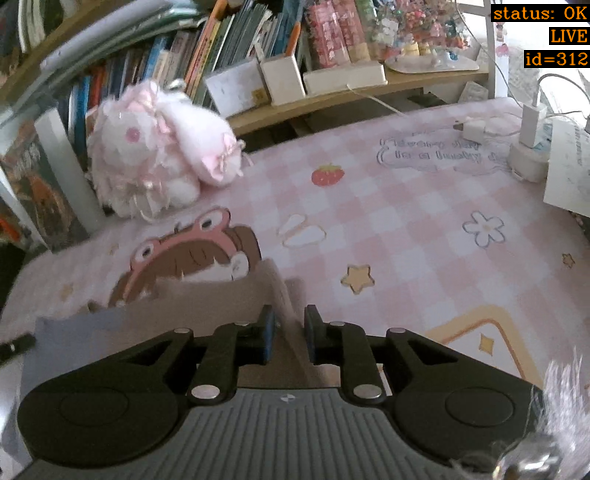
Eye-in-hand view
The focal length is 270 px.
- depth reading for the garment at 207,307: 7.1 in
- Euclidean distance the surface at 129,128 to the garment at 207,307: 9.1 in
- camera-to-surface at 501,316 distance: 5.7 in
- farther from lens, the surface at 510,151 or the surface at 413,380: the surface at 510,151
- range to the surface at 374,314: 7.1 in
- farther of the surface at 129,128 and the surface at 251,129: the surface at 251,129
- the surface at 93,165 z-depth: 12.7 in
